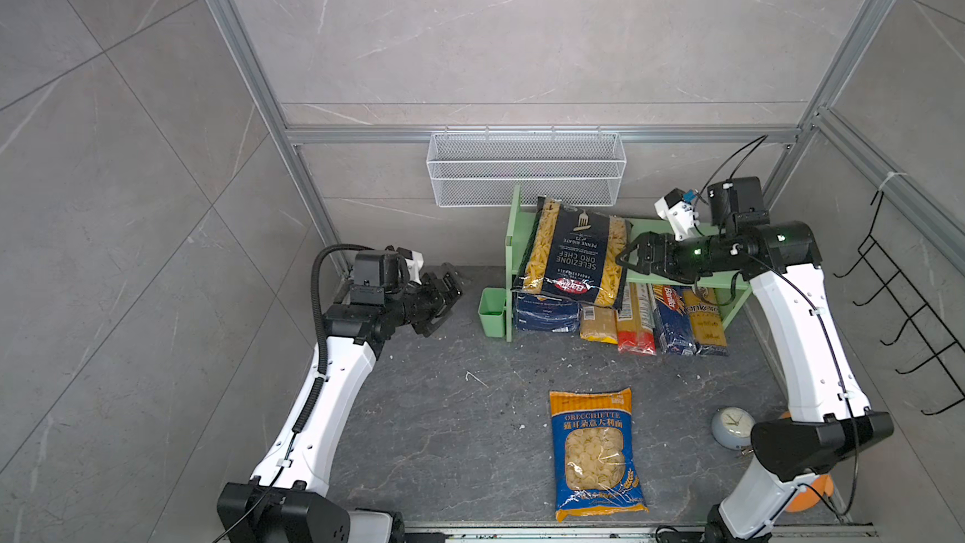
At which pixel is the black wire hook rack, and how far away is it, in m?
(870, 250), 0.780 m
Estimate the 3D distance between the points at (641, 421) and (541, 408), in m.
0.227
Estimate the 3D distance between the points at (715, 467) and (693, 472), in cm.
5.0
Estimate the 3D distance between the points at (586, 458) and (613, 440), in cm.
7.4
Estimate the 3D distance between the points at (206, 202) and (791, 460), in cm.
98.4
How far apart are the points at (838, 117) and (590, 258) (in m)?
0.615
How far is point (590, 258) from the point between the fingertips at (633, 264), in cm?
9.0
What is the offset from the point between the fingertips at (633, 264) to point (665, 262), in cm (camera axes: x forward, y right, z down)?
-11.0, 1.8, 0.8
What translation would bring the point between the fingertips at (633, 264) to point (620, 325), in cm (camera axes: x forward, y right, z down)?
17.8, 1.9, 12.3
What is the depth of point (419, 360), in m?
1.029
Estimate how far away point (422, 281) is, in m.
0.674
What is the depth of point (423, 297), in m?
0.658
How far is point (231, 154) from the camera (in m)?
0.784
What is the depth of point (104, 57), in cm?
54.8
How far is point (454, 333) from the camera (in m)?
1.078
